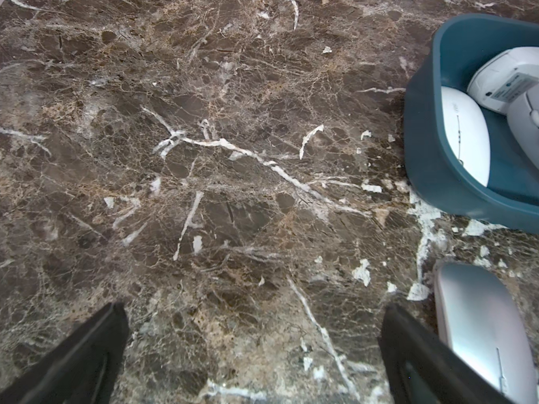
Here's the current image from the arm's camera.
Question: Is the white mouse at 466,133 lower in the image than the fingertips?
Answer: no

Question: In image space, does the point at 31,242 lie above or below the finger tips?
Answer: above

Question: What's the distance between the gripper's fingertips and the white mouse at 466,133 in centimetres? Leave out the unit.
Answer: 23.4

